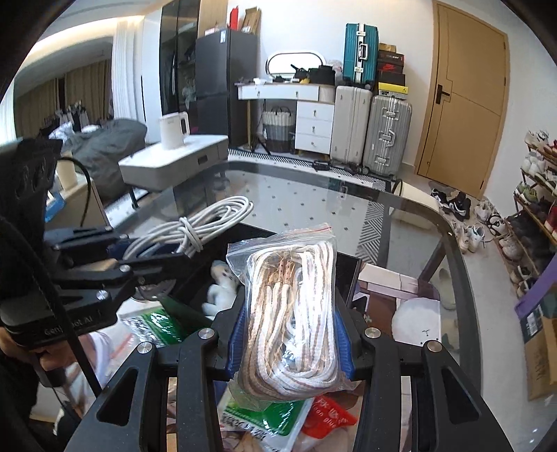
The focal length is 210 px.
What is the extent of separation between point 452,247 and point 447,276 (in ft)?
0.332

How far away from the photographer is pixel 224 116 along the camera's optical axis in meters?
1.901

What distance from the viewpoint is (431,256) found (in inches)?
12.69

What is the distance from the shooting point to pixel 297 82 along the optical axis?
1.511 m

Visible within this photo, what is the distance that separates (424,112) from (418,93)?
0.696ft

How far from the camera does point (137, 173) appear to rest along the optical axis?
95.9cm

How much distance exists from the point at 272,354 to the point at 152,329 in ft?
0.519

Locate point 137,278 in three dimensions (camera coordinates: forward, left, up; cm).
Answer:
(10.1, 8.9, -2.2)

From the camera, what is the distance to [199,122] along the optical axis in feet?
6.778

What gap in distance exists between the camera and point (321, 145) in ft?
5.884

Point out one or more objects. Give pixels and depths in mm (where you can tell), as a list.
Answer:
- box (348, 275)
- green packet (265, 421): 120 mm
- white plush toy (219, 292)
- red packet (331, 417): 126 mm

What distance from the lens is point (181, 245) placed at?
13.7 centimetres

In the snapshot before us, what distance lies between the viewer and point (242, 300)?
0.338ft

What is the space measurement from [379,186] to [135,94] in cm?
370.1

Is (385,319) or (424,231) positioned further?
(424,231)

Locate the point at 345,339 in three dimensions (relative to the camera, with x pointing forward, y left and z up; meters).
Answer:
(0.075, -0.022, -0.038)

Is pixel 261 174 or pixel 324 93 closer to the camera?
pixel 261 174

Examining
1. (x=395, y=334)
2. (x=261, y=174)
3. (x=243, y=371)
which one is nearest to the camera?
(x=243, y=371)
